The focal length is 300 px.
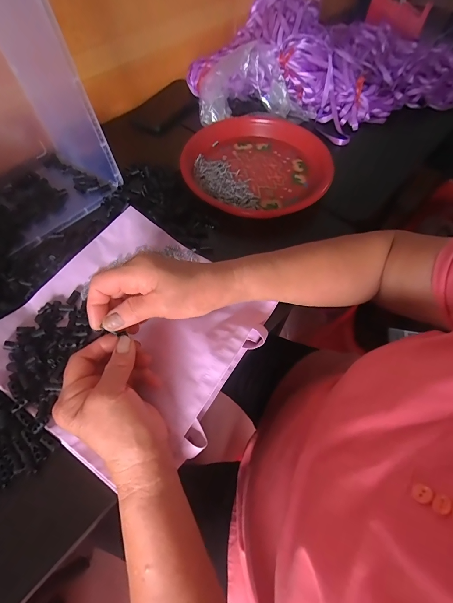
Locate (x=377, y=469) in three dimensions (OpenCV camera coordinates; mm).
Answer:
(109, 122, 215)

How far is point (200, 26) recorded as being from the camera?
0.620 m

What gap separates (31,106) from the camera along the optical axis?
43.9 cm

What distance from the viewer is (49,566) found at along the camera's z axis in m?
0.247

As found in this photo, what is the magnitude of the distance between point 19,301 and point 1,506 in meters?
0.208

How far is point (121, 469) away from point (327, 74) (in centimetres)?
67.9

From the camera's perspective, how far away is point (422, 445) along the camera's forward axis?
205mm

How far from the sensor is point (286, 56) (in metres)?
0.507

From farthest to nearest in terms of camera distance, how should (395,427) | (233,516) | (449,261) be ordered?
(233,516), (449,261), (395,427)

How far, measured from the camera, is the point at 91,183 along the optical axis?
17.92 inches

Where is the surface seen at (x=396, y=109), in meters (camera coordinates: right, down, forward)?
(0.341, -0.387, 0.597)

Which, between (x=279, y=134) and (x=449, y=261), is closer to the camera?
(x=449, y=261)

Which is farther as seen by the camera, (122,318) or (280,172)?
(280,172)

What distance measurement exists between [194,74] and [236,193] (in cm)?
28.4

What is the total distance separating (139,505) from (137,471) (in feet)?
0.078

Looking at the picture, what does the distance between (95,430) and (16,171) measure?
460 millimetres

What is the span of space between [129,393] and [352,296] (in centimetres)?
25.5

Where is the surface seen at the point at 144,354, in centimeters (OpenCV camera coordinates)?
(-8.3, 5.4, 30.2)

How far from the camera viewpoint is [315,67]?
522mm

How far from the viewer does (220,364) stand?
310 mm

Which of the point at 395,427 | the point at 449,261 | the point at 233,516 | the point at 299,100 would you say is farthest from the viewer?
the point at 299,100

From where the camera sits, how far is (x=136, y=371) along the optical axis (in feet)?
0.987

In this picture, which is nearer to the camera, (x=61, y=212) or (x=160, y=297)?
(x=160, y=297)
